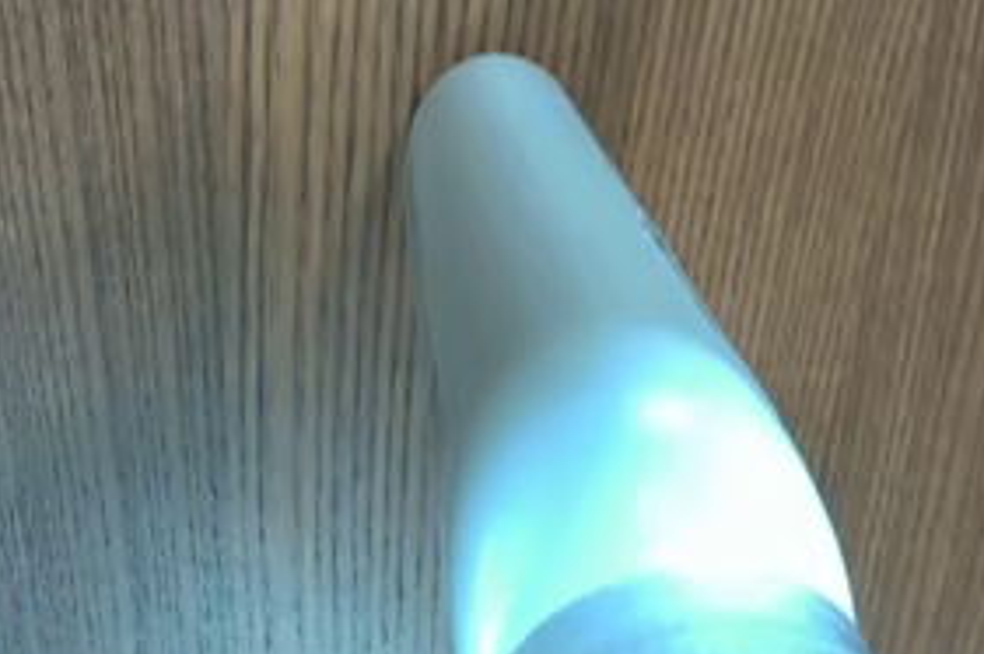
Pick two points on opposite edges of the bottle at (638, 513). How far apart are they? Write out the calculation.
Real size ≈ 2.8 cm
Endpoints: (449, 598), (791, 445)
Apparent size = sqrt((791 - 449)^2 + (598 - 445)^2) = 375 px
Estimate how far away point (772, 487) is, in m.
0.084
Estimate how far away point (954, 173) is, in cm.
19.0
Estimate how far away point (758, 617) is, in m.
0.076
